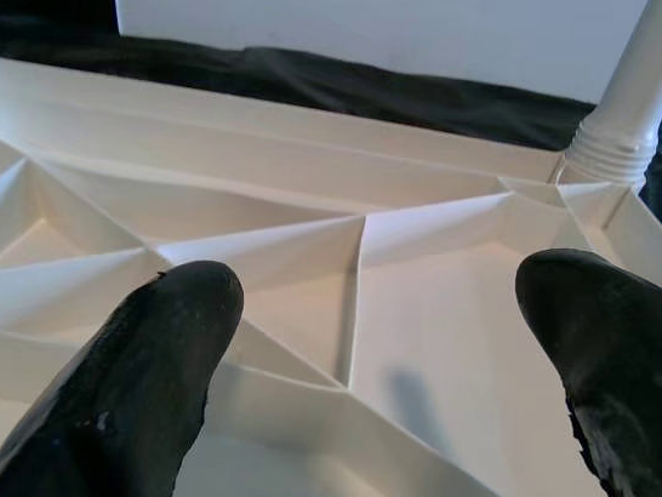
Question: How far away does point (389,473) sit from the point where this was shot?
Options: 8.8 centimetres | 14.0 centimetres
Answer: 14.0 centimetres

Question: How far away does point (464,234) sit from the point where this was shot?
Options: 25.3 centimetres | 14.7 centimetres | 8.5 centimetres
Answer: 25.3 centimetres

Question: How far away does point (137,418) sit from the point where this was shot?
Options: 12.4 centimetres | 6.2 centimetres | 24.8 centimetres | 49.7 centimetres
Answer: 6.2 centimetres

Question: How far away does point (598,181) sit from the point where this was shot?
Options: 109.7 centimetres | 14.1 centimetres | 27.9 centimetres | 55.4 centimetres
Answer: 27.9 centimetres

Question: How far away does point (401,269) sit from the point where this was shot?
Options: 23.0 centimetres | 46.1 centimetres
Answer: 23.0 centimetres

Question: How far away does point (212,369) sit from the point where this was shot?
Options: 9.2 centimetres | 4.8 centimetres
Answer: 9.2 centimetres

